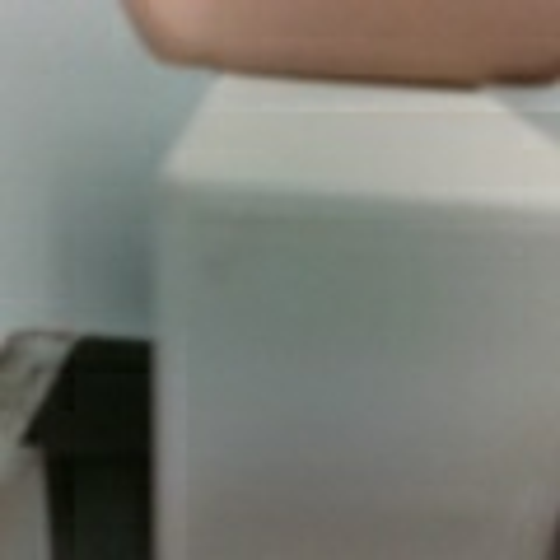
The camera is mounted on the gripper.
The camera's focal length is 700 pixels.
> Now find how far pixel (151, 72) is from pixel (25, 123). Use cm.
3.6 centimetres
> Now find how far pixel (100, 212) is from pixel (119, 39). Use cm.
4.6 centimetres
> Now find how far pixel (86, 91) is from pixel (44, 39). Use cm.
1.5 centimetres
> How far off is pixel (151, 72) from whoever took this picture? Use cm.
18.7 centimetres
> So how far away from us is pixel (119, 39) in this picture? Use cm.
18.4 centimetres
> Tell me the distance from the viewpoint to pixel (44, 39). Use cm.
18.3 centimetres
